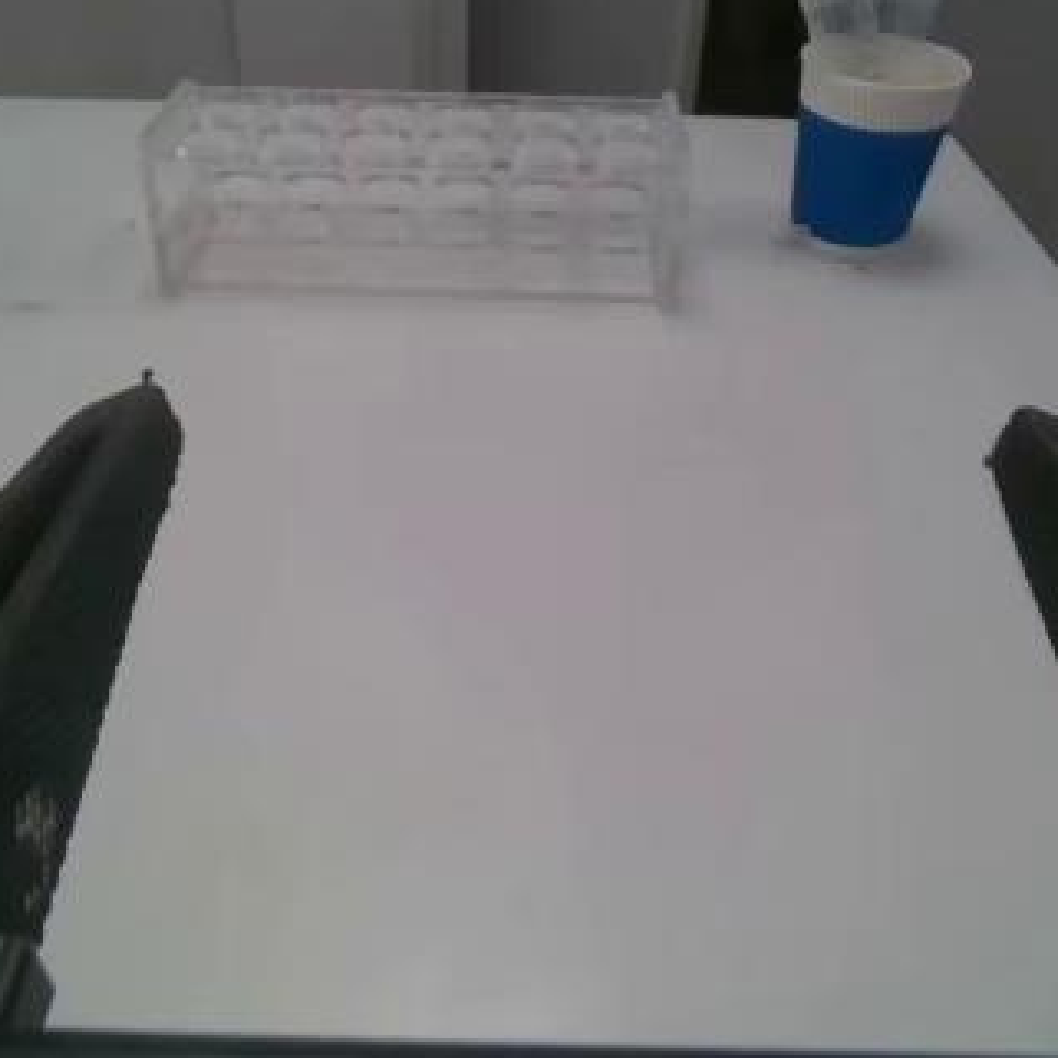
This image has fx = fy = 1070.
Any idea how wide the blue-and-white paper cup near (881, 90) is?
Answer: about 62 millimeters
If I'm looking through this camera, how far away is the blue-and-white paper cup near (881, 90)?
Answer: about 473 millimeters
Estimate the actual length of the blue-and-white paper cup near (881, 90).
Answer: about 98 millimeters
